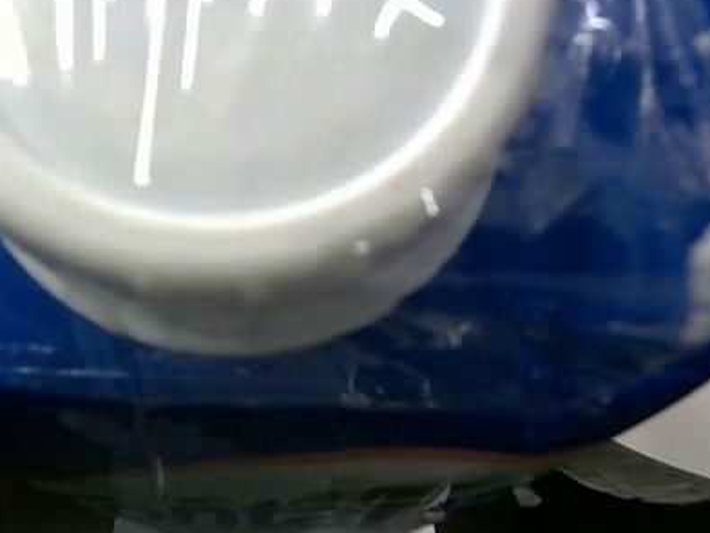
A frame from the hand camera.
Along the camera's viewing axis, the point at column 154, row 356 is 6.7 cm out.
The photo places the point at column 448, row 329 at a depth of 6.9 cm.
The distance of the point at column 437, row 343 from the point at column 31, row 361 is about 3.9 cm.
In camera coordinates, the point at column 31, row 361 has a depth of 6.5 cm.
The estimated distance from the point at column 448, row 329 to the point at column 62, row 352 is 3.7 cm.
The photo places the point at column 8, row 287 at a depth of 6.5 cm.
